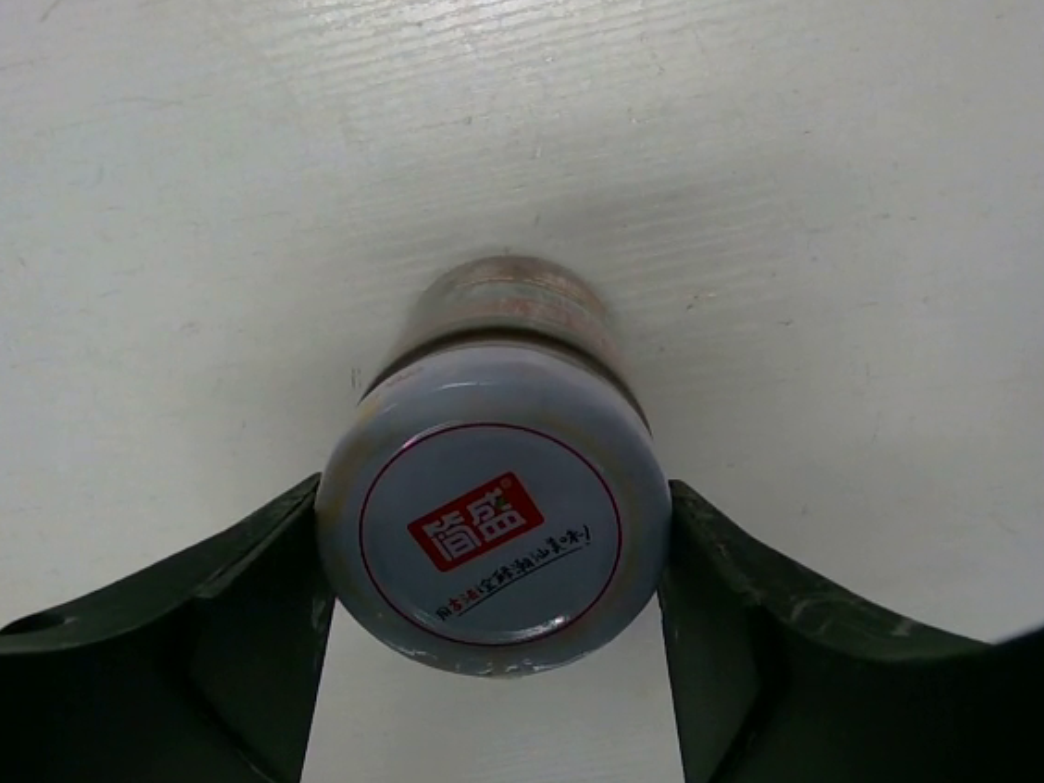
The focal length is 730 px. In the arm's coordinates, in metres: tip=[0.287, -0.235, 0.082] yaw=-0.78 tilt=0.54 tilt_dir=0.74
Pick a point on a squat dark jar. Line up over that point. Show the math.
Squat dark jar: pixel (493, 526)
Where the gripper would land: (498, 494)
Error right in the picture ~ -0.001 m
Error up in the picture ~ 0.008 m (measured in the arm's xy plane; from this camera angle, the point appears below the landing spot)
Picture right, in the arm's axes = (cos(yaw), sin(yaw)) = (cos(-0.78), sin(-0.78)) = (0.711, -0.703)
Picture up, in the arm's axes = (-sin(yaw), cos(yaw)) = (0.703, 0.711)
Move = error right * picture right + error up * picture up = -0.001 * (0.711, -0.703) + 0.008 * (0.703, 0.711) = (0.005, 0.006) m
Target = tip + move = (0.287, -0.235) + (0.005, 0.006) = (0.292, -0.229) m
Length of the move = sqrt(0.005**2 + 0.006**2) = 0.008 m
Lined up to begin with (within 0.02 m)? 0.008 < 0.02, so yes
